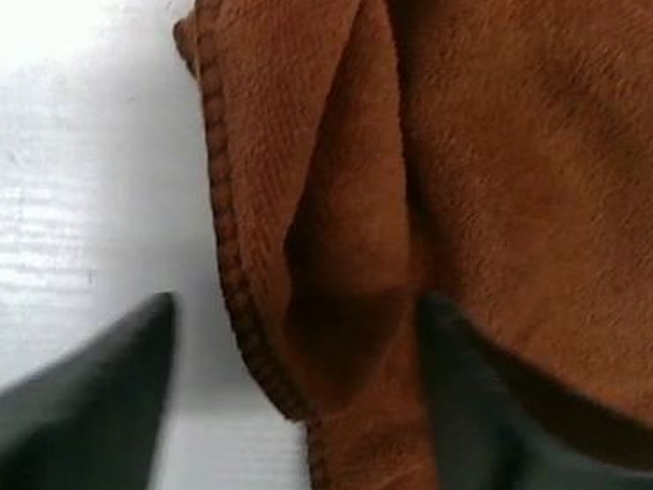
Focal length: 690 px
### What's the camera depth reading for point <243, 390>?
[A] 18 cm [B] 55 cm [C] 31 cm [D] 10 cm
A

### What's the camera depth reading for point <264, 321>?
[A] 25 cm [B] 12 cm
B

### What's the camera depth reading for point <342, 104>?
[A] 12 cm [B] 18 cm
A

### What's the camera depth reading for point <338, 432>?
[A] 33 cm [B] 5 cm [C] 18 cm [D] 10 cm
C

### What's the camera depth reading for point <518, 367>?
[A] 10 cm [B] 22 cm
A

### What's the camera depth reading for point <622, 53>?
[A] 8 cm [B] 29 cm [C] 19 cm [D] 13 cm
D

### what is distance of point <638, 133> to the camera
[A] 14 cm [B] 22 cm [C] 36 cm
A

